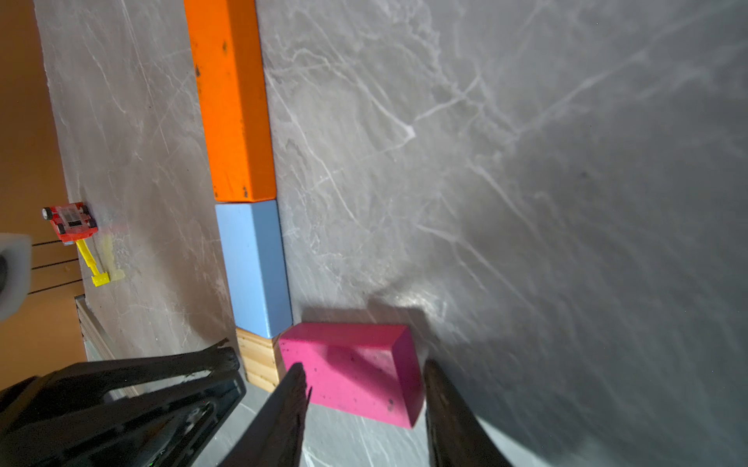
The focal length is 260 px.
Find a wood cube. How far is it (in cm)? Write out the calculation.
Pixel: (259, 360)
Edge pixels: (254, 334), (265, 390)
Size in the image = √((265 - 254)² + (390 - 334)²) = 57 px
True size ≈ 2.8 cm
Depth = focal length · true size / size in the image = 260 · 2.8 / 57 = 12.8 cm
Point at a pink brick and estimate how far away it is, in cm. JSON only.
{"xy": [355, 372], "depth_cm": 9.7}
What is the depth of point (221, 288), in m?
0.168
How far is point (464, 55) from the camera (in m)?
0.072
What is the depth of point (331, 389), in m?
0.105
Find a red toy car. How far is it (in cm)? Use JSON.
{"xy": [70, 220], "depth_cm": 27.8}
